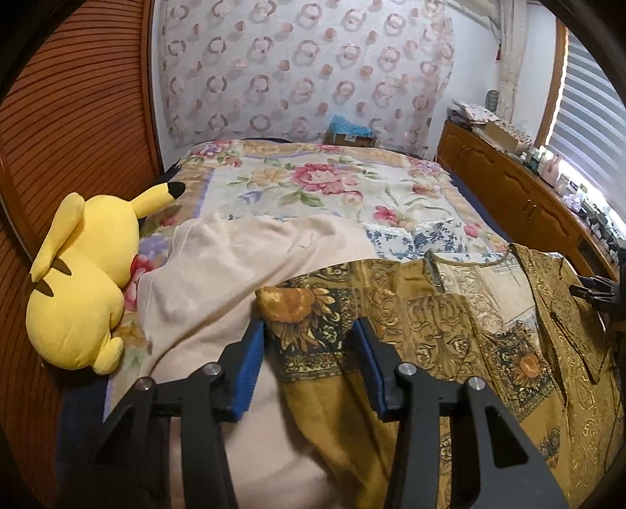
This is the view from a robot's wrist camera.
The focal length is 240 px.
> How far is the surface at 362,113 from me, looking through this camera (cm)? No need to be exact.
160 cm
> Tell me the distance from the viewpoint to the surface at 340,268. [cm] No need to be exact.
14 cm
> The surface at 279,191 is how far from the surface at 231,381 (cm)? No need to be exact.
80 cm
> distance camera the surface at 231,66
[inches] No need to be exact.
48 in
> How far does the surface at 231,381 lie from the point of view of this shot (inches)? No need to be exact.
3 in
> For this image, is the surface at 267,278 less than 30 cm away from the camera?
Yes
